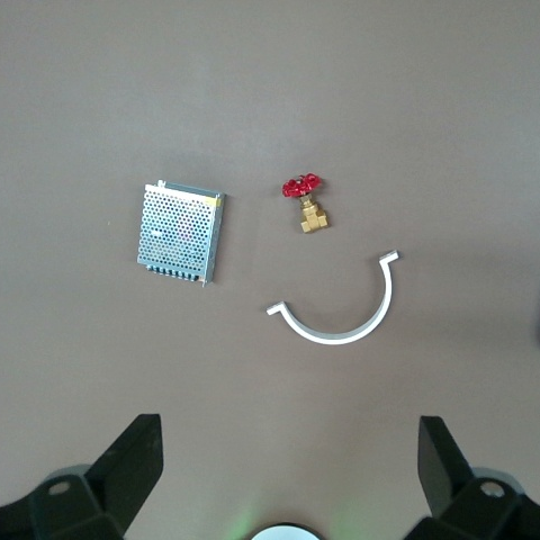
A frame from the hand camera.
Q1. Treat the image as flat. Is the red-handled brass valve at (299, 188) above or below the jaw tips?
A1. above

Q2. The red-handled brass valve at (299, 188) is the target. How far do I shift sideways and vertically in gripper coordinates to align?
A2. 1.3 cm to the left, 13.8 cm up

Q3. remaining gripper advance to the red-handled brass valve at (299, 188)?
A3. ~41.0 cm

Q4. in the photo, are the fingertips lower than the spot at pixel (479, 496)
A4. no

